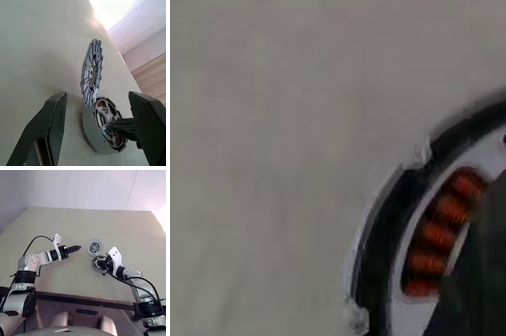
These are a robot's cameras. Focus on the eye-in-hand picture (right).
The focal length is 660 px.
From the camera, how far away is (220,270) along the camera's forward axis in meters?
0.155

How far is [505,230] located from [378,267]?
4.0 cm

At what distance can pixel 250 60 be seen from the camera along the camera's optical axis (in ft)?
0.619

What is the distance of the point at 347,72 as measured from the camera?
0.179 m

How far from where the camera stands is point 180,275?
0.156 metres

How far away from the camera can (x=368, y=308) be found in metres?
0.113

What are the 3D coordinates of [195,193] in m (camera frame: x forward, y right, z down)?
(0.167, -0.033, 0.005)

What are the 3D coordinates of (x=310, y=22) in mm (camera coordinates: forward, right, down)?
(192, -8, -43)

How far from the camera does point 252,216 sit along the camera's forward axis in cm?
16.0

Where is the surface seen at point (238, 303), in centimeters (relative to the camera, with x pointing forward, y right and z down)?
(14.9, -2.0, 2.8)

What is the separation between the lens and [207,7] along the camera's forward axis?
204mm

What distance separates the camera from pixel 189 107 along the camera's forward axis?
0.601ft

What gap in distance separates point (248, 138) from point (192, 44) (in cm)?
4.1

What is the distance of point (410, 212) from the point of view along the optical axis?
0.115m
